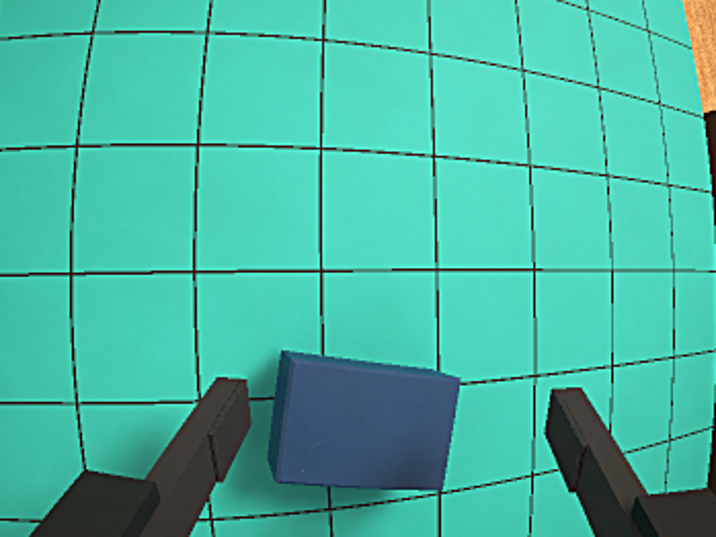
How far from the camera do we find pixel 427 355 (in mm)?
218

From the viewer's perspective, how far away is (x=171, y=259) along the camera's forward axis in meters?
0.193

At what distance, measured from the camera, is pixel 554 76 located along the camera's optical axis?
0.243 meters

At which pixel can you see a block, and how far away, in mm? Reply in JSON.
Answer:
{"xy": [360, 423], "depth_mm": 178}

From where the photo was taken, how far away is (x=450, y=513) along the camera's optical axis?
0.713 ft

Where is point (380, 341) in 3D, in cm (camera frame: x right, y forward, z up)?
(0.9, 21.3, -3.0)

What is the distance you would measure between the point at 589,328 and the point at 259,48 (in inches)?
7.89

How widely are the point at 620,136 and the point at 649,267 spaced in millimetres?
73

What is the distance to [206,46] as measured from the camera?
19.9 centimetres

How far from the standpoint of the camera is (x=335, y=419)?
176 millimetres

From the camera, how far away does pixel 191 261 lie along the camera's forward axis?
19.5 cm

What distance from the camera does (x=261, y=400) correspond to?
199 mm

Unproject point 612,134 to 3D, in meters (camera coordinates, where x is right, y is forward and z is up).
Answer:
(0.134, 0.252, 0.073)

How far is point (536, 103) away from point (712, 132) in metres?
0.468
